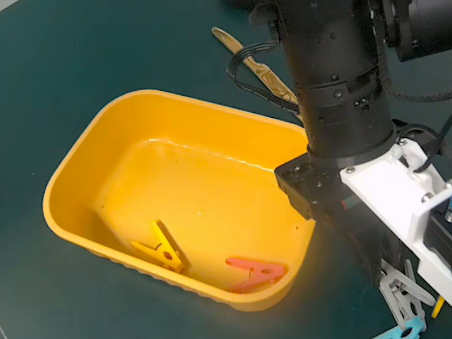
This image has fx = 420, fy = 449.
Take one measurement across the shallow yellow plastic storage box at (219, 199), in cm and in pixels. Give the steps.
True span ≈ 25.6 cm
Opposite edges: (75, 144), (311, 234)
Apparent span = √((311 - 75)² + (234 - 144)²) = 253 px
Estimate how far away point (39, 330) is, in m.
0.383
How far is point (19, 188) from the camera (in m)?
0.475
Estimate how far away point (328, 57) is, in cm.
23.4
